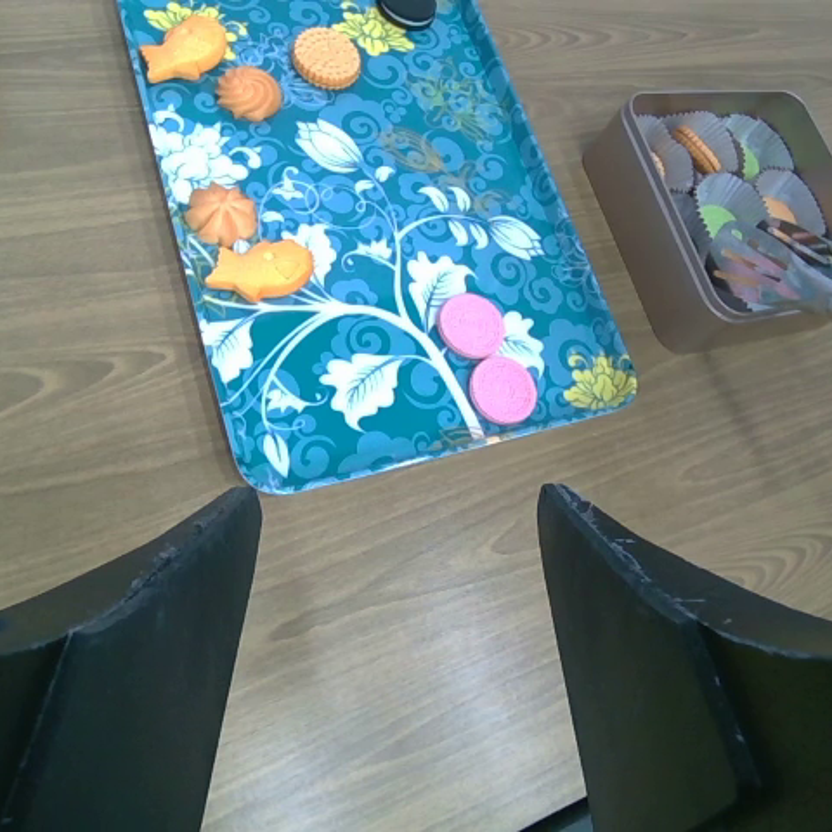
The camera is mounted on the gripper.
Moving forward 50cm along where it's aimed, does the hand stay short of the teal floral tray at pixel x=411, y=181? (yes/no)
No.
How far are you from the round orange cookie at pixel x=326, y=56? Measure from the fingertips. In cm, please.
40.8cm.
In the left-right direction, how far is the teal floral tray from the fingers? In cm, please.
Right 0.8cm.
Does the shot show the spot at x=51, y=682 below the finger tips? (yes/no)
Yes.
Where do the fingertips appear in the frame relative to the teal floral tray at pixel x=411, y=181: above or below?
Below.
